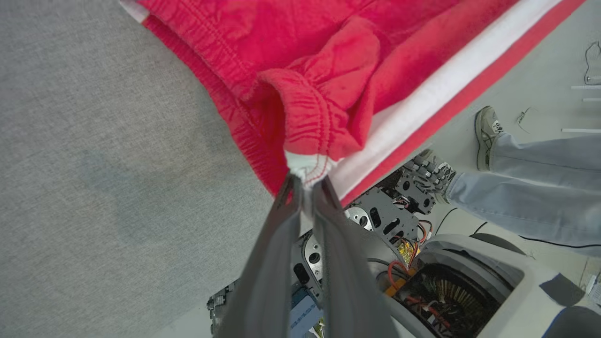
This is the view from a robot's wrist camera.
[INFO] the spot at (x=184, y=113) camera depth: 16.8 cm
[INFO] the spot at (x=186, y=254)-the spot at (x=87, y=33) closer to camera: the spot at (x=87, y=33)
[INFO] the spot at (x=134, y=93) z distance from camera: 15.1 cm
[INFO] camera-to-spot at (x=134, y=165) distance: 16.1 cm
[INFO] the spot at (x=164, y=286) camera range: 19.7 cm
